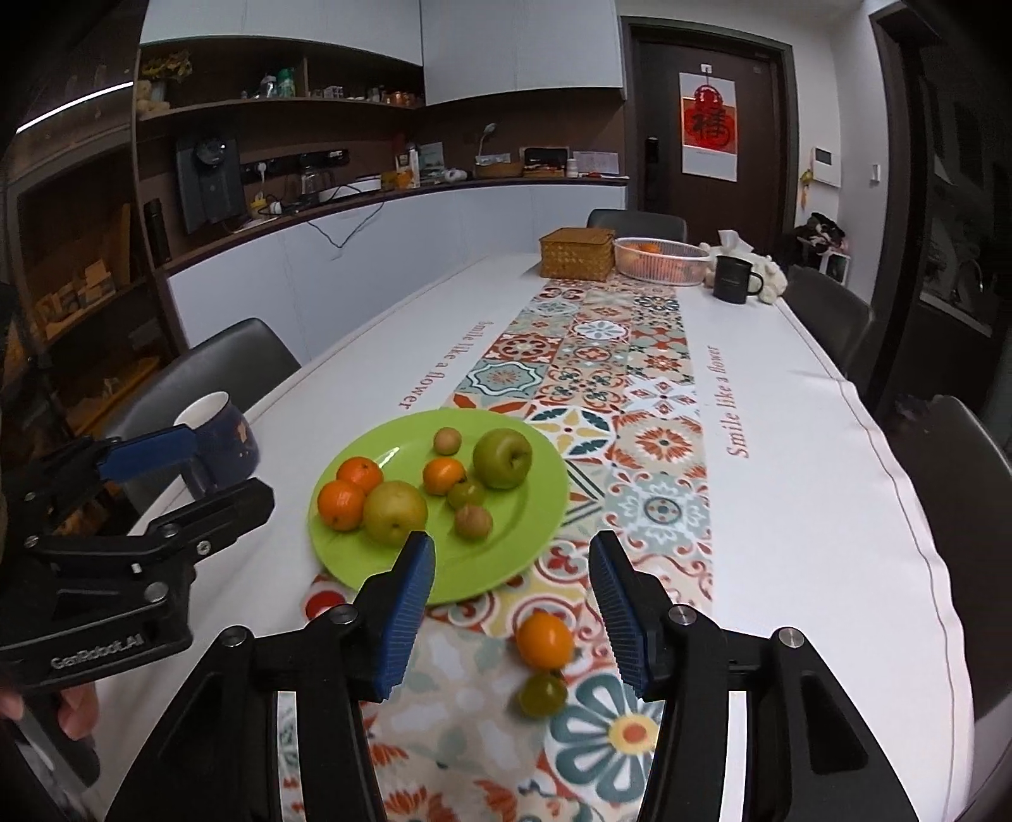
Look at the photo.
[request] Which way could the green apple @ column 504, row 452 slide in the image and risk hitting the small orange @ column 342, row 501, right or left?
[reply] left
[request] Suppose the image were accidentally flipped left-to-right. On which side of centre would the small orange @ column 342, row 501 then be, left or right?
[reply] right
